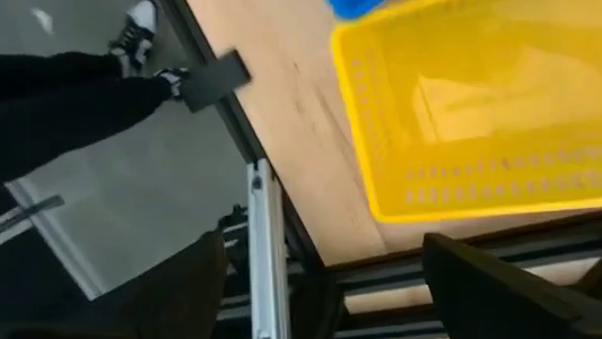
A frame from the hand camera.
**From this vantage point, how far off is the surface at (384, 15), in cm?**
Depth: 18.0 cm.

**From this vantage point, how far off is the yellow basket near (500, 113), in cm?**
Depth: 22.6 cm.

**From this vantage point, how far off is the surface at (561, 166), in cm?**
Depth: 21.1 cm.

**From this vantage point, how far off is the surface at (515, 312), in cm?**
Depth: 6.9 cm.

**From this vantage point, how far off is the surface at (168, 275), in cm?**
Depth: 7.4 cm.

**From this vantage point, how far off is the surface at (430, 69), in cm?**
Depth: 22.9 cm.

